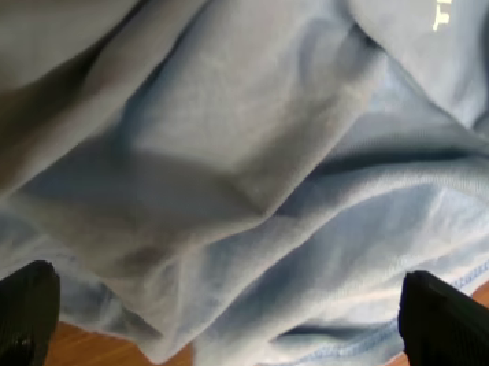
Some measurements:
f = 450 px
**Question:** How much distance separates the camera from the grey garment at <251, 95>? A rough figure will do. Reply in plain English.
**Answer:** That's 14 cm.

**Question:** Along the tool's up/down axis, how far is the grey garment at <251, 95> from the gripper's pointing line? A rough figure will do. Reply in plain English.
**Answer:** About 2 cm up.

